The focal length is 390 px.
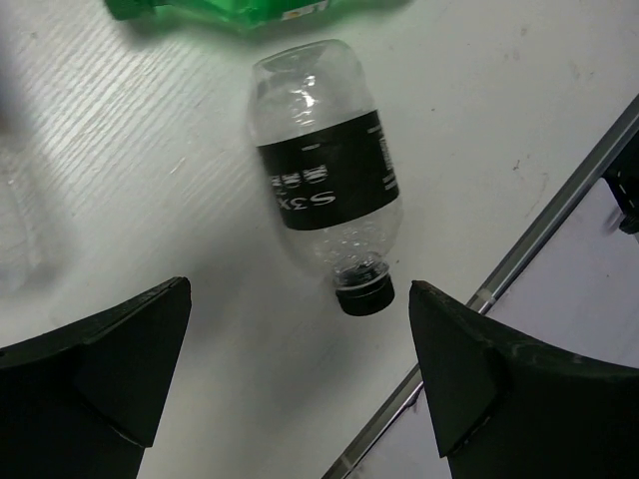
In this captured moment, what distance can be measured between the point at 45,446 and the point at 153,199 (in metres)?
0.149

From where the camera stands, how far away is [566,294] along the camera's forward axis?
308 mm

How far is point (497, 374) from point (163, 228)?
0.178 m

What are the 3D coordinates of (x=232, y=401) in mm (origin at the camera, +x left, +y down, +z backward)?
(49, 98, -240)

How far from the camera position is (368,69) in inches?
8.87

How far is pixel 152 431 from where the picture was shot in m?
0.117

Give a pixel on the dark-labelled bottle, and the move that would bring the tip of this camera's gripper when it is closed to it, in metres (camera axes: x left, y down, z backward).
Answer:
(324, 195), offset (-0.011, -0.038, -0.022)

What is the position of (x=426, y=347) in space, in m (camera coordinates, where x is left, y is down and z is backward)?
(-0.037, 0.033, -0.125)

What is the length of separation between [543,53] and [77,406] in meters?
0.316

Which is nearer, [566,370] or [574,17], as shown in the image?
[566,370]

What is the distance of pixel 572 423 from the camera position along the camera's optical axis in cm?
5.5

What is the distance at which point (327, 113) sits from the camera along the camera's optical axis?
0.549 feet

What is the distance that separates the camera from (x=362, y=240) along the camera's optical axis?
0.617 ft

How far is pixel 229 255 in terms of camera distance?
0.727 ft

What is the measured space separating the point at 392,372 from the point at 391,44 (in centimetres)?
21.2

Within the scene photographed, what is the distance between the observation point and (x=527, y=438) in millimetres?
67

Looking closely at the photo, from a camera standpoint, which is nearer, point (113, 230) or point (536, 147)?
point (113, 230)

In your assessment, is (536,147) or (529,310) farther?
(529,310)
